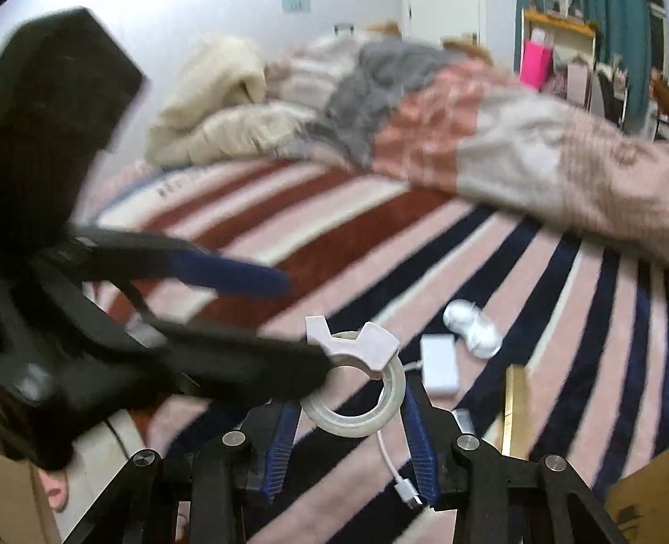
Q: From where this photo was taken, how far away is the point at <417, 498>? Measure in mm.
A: 154 mm
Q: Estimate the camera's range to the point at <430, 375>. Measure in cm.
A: 21.7 cm
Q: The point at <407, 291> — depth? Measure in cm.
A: 29.9 cm
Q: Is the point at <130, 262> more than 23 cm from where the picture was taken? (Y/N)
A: N
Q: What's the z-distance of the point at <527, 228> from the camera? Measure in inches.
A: 15.0 in
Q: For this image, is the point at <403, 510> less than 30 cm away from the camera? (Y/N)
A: Y
